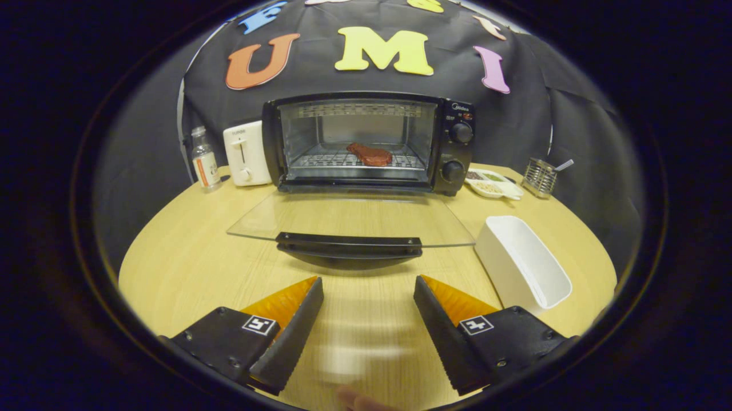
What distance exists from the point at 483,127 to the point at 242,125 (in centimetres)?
77.7

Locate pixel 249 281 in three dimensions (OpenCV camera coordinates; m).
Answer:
(-0.127, 0.083, 0.154)

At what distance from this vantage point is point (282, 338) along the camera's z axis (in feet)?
0.20

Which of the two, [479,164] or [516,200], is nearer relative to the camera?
[516,200]

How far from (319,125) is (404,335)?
1.660 ft

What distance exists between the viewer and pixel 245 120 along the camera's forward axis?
1.517ft

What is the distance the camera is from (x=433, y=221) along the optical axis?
0.869 ft

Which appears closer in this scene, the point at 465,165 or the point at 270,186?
the point at 465,165

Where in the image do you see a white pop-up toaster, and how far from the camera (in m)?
(246, 153), 0.290 m

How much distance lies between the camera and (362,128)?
437 millimetres

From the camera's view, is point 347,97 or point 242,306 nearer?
point 242,306

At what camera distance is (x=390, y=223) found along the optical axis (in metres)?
0.26

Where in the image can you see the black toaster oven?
[366, 142]

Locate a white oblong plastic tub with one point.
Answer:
(523,262)

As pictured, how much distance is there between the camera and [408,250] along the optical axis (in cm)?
16.0

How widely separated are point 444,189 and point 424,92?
1.492ft

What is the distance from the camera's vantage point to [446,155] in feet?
0.87

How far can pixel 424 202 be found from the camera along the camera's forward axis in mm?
310

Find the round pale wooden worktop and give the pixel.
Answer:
[183, 257]

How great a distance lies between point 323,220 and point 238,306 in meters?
0.17

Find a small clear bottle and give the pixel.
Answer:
(205, 160)

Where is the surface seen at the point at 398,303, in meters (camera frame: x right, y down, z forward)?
(0.025, 0.095, 0.151)
